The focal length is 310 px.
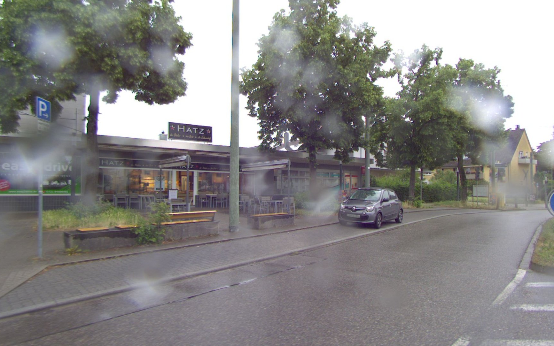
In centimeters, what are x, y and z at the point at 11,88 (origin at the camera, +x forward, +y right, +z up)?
(976, -837, 258)

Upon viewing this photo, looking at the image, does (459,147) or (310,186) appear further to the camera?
(459,147)

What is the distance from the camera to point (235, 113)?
1054 cm

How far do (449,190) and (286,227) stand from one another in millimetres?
30799

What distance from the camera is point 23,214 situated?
13555 millimetres

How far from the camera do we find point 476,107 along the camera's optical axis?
26792mm

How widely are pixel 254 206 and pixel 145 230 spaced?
33.7 ft

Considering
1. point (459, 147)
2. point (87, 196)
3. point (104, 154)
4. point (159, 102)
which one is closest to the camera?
point (87, 196)

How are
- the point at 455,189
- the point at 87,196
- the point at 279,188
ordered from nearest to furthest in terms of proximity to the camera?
1. the point at 87,196
2. the point at 279,188
3. the point at 455,189

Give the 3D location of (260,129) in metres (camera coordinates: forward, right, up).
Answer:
(19.35, -1.00, 2.54)

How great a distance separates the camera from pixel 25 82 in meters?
10.0

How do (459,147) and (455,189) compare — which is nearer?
(459,147)

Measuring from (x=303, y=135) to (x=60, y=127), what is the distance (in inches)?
544

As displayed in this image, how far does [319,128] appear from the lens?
18.6 meters

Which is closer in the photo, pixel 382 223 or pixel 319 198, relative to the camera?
pixel 382 223

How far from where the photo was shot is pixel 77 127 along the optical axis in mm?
15926

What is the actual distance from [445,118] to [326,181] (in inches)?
413

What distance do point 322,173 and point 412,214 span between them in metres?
11.1

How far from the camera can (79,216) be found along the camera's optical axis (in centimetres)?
1133

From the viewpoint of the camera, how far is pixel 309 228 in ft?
37.2

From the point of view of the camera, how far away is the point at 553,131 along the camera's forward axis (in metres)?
80.7

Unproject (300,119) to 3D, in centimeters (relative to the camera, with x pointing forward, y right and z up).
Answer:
(1840, 136, 296)

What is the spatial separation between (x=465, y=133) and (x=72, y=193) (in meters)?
29.3
